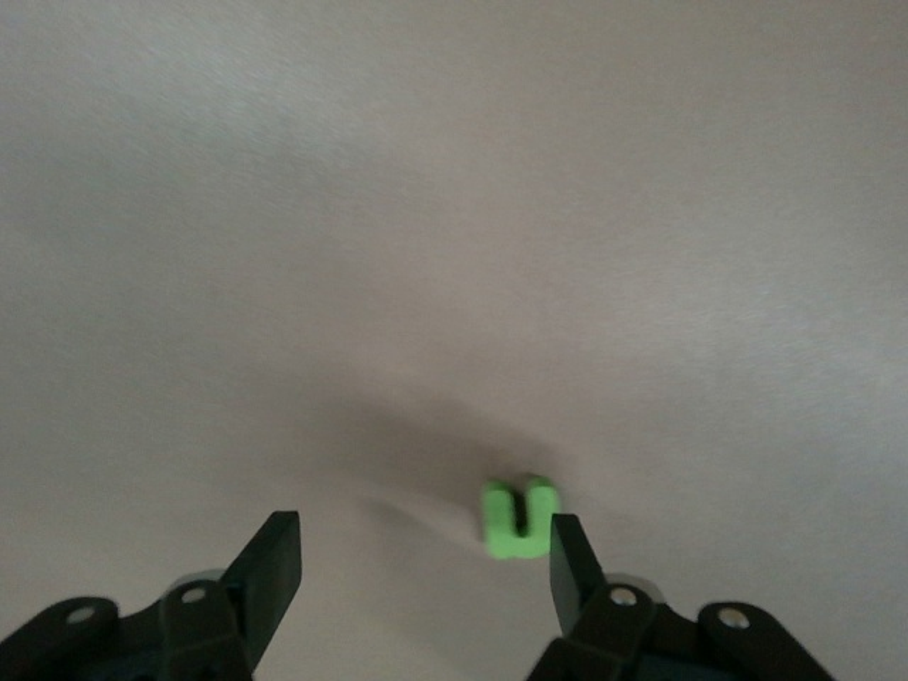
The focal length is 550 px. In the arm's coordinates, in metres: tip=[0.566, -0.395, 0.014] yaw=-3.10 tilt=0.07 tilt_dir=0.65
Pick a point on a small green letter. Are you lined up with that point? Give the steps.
Small green letter: pixel (521, 545)
Where the gripper would land: (431, 523)
Gap right in the image ≈ 0.030 m
Gap up in the image ≈ -0.003 m
Image right, in the arm's axes = (cos(yaw), sin(yaw)) = (cos(-3.10), sin(-3.10)) = (-0.999, -0.042)
Image up, in the arm's axes = (-sin(yaw), cos(yaw)) = (0.042, -0.999)
Move = gap right × image right + gap up × image up = 0.030 × (-0.999, -0.042) + (-0.003) × (0.042, -0.999) = (-0.030, 0.002) m
New position = tip + move = (0.566, -0.395) + (-0.030, 0.002) = (0.536, -0.393) m
Distance to move = √((-0.030)² + 0.002²) = 0.030 m
Lined up (within 0.02 m)? 0.030 ≥ 0.02, so no
